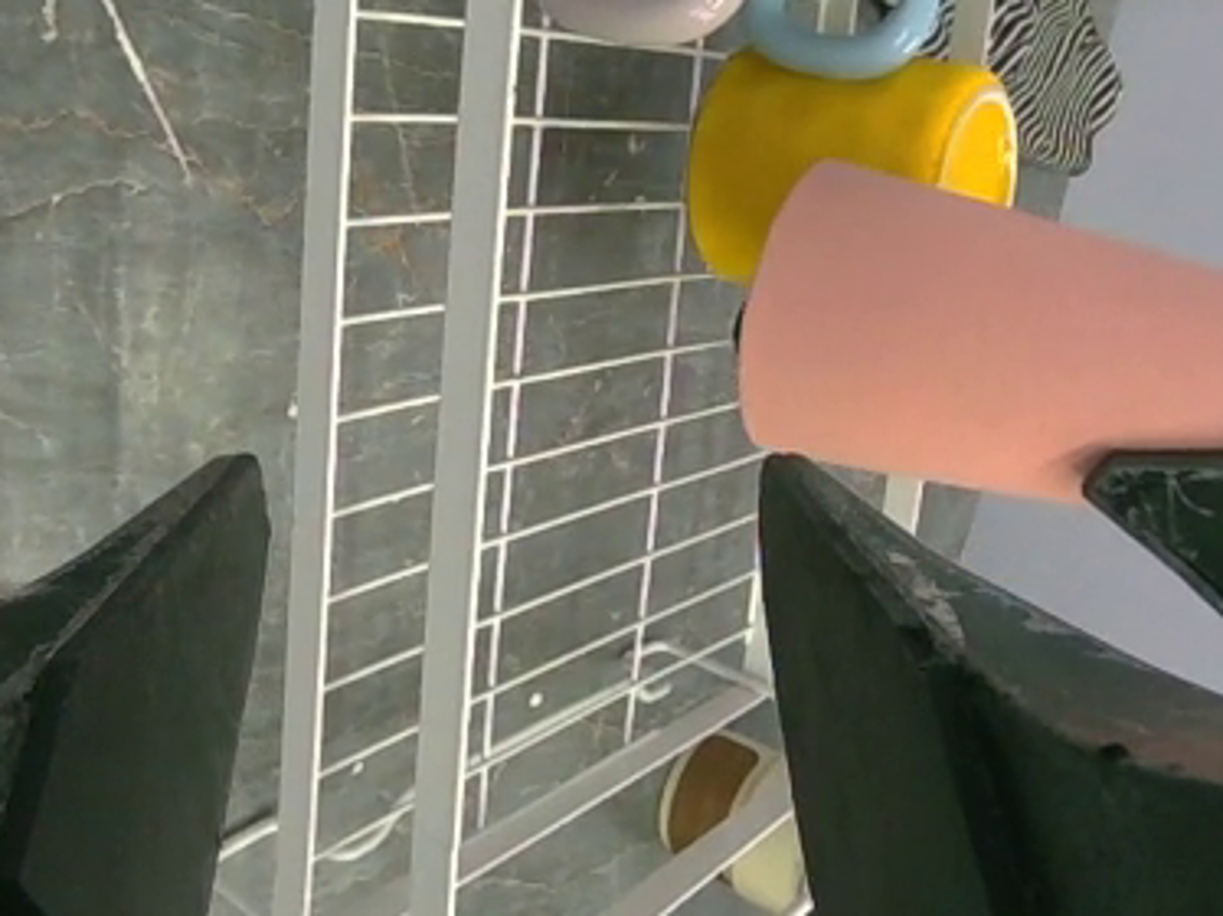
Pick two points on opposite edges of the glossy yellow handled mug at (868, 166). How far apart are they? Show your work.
Real span ≈ 11.0 cm
Opposite edges: (691, 166), (1015, 166)
Span in the image = 1015 - 691 = 324 px
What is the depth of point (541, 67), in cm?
43.7
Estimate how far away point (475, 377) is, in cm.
28.0
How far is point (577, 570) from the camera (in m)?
0.52
